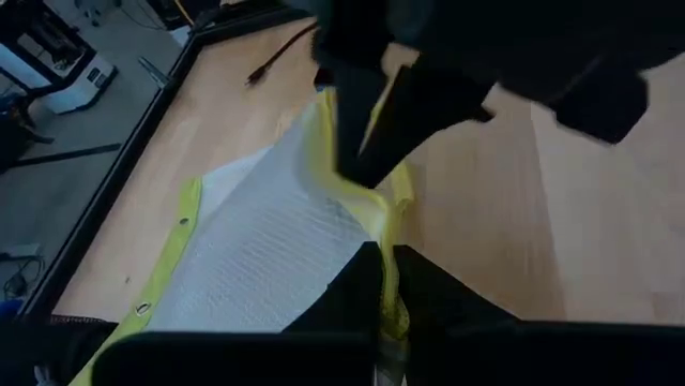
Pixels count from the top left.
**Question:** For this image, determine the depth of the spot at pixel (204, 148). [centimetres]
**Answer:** It's about 43.4 centimetres away.

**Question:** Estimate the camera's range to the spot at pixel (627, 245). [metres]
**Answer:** About 0.217 metres from the camera.

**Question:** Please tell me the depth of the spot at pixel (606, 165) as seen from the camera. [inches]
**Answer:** It's 9.8 inches away.

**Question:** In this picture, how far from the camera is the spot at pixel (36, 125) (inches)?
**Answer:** I'd estimate 120.0 inches.

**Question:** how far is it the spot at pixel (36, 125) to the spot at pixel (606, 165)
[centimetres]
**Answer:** I get 409.6 centimetres.

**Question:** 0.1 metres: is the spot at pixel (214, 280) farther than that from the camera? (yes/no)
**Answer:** yes

